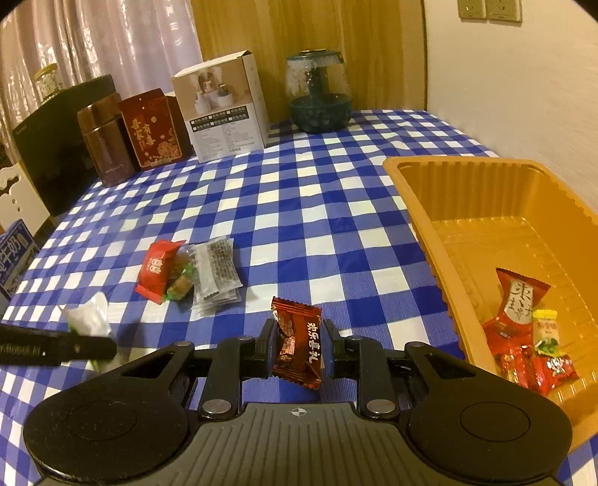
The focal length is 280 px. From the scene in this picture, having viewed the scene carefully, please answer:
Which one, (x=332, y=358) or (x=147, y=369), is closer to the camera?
(x=147, y=369)

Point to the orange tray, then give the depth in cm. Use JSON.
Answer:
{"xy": [422, 224], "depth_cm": 17.8}

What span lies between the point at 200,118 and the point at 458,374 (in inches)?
20.62

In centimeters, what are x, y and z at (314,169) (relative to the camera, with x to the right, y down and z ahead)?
(2.5, -13.2, 40.2)

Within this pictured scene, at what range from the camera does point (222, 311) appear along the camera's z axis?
0.767 ft

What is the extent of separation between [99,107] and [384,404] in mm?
657

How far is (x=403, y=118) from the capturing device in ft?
1.78

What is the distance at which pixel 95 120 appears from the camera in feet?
1.37

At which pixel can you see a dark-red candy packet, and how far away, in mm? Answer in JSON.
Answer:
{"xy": [299, 344], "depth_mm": 134}

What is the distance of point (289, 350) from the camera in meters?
0.13

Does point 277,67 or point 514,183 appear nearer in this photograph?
point 514,183

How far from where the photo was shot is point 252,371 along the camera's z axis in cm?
8.9

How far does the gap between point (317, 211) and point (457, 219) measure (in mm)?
161

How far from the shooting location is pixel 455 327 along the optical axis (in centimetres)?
18.1

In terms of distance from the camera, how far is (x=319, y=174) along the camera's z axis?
38.8 centimetres

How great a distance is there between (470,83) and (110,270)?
0.69 metres

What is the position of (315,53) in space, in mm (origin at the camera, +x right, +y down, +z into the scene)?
(32, -374, 409)

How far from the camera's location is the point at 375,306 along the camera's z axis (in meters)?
0.21

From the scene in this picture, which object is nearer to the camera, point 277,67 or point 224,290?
point 224,290
